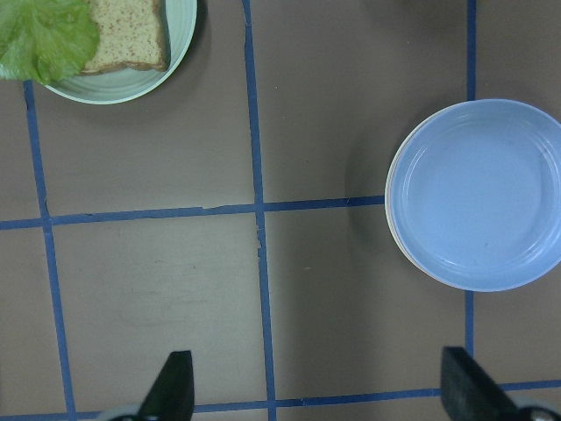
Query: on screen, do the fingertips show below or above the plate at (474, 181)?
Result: The fingertips appear below the plate at (474, 181) in the image.
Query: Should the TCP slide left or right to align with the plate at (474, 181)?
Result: With the gripper as reference, the plate at (474, 181) sits to the right.
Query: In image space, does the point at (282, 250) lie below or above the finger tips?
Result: The point at (282, 250) appears above the finger tips in the camera image.
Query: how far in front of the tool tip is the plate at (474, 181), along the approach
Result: The axial distance from the jaws to the plate at (474, 181) is 0.31 m.
